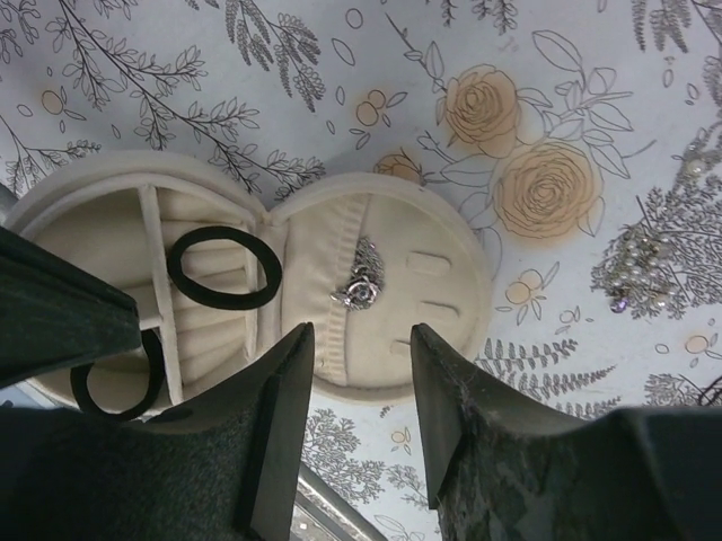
Q: How far into the scene is point column 363, row 240, counting from the camera? Measure in cm.
A: 17.2 cm or so.
Q: Tell me which of point column 261, row 42 and point column 328, row 493 is more distant from the lens.
A: Point column 328, row 493 is more distant.
Q: Tell me the distance from the viewpoint to point column 539, row 71. Measure in cm.
A: Point column 539, row 71 sits about 15.5 cm away.
Q: How far does point column 252, row 295 sit from point column 285, row 254? Measure in cm.
A: ~2.1 cm
Q: So how far away from us is point column 252, row 295 in this picture? Measure in cm.
A: Point column 252, row 295 sits about 16.5 cm away.
Q: Judging from the image, how far is point column 261, row 42 from point column 363, row 240? Measure in cm.
A: ~8.2 cm
Q: Give the depth of point column 670, row 19 relative to the camera. Measure in cm.
A: About 14.4 cm.
Q: If you measured straight from point column 670, row 19 to point column 328, row 493 with a ruler, what would you get? Measure in cm.
A: My estimate is 26.8 cm.
